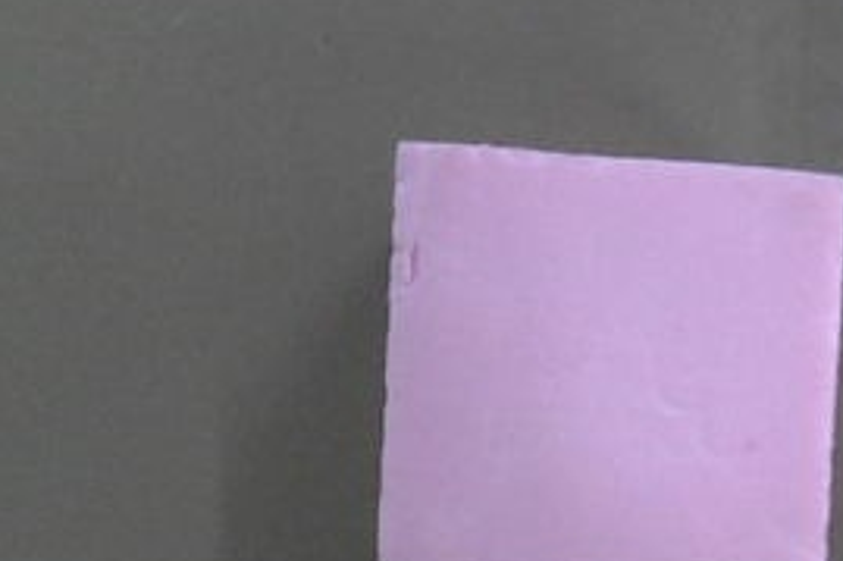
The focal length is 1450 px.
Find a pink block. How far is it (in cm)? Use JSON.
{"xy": [615, 330], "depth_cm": 19.0}
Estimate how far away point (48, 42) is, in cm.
23.9
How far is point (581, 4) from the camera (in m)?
0.245
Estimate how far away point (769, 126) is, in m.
0.248
